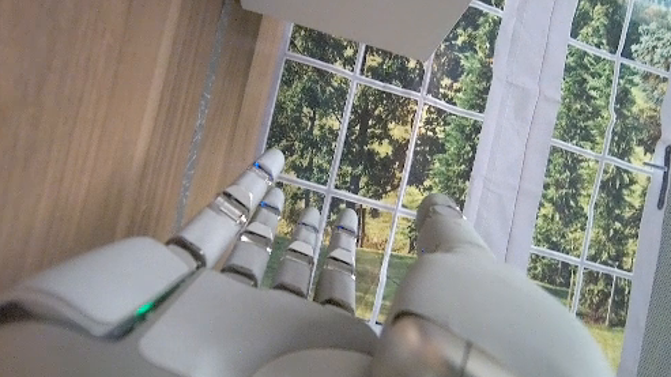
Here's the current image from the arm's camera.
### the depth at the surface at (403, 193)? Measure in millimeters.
569 millimeters

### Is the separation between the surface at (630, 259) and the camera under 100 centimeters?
Yes

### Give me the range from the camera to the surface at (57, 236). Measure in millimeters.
135 millimeters

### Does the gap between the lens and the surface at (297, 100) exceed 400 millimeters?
Yes

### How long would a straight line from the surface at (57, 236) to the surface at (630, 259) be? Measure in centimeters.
88.3 centimeters

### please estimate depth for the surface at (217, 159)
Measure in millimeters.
338 millimeters

